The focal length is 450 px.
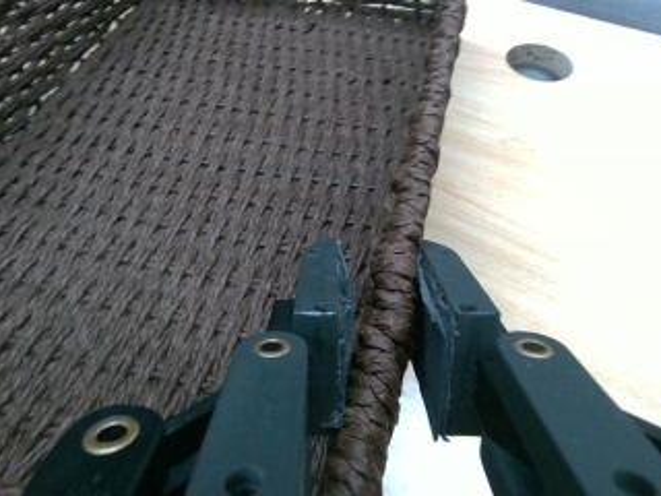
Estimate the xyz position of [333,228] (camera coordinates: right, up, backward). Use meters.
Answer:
(0.002, 0.010, -0.224)

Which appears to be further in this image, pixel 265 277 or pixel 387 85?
pixel 387 85

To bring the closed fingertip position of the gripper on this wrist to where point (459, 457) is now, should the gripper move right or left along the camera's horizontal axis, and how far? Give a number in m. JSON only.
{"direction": "right", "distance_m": 0.042}

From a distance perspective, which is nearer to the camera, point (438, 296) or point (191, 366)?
point (438, 296)

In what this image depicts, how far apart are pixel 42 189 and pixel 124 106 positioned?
74mm

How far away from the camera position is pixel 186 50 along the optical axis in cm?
31.9

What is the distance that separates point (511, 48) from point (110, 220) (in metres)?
0.311

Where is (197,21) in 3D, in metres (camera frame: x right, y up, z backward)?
(-0.101, 0.171, -0.339)

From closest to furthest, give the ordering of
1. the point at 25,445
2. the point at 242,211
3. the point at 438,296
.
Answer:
the point at 438,296
the point at 25,445
the point at 242,211

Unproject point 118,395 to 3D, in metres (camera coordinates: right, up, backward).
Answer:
(-0.083, -0.058, -0.177)

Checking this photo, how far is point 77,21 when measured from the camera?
0.981 feet

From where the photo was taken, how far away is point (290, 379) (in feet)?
0.208

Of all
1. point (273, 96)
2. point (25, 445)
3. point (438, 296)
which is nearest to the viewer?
point (438, 296)

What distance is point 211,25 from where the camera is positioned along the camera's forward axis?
1.109 ft

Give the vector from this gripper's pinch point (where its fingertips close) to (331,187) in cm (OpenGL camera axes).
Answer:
(-1.0, 3.9, -13.0)

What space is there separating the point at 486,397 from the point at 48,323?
0.196 metres

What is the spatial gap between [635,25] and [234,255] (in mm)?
412

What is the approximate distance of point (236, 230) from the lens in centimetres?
22.5

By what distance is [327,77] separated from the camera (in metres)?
0.301

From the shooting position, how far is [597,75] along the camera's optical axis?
0.325 meters

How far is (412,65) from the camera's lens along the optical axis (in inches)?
11.88

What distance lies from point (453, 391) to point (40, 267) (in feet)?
0.695

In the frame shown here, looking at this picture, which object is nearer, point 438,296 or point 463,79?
point 438,296

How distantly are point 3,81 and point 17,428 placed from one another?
198mm

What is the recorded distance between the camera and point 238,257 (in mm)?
215

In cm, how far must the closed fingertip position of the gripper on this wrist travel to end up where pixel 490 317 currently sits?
4.0

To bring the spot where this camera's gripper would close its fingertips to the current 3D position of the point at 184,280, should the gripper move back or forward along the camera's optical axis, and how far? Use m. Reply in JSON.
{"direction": "forward", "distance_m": 0.097}
